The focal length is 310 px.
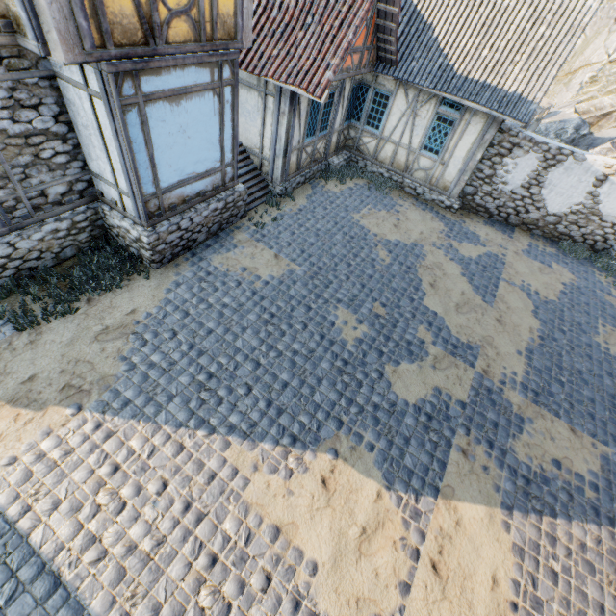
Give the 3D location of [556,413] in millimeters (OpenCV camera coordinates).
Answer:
(5563, 2357, 6887)

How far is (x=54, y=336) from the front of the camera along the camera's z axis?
594cm

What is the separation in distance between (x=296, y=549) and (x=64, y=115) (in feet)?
28.2

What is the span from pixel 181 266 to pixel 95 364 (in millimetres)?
2982

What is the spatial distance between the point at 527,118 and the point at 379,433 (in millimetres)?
10109

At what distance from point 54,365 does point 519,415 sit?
30.6 feet

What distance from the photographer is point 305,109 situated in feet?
30.6

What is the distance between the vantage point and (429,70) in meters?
9.95

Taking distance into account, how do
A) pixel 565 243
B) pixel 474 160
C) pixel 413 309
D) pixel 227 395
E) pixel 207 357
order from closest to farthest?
pixel 227 395 < pixel 207 357 < pixel 413 309 < pixel 474 160 < pixel 565 243

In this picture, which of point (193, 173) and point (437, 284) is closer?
point (193, 173)

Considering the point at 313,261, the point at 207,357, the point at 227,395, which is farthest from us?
the point at 313,261

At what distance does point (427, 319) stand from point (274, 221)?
5.35 meters

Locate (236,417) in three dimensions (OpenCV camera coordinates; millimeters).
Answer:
(-1300, 1980, 5582)

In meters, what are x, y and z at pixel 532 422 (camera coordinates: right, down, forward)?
(4.84, 2.45, 6.63)

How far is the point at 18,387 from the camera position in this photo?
17.2 ft

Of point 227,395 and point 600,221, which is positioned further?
point 600,221

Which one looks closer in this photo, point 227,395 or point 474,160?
point 227,395

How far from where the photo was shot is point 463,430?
6.21 m

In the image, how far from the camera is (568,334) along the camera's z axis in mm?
8672

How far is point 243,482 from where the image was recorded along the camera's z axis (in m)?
4.94

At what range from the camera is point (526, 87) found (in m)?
9.22

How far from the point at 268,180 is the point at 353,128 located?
481 centimetres

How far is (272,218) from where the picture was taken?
31.2 ft
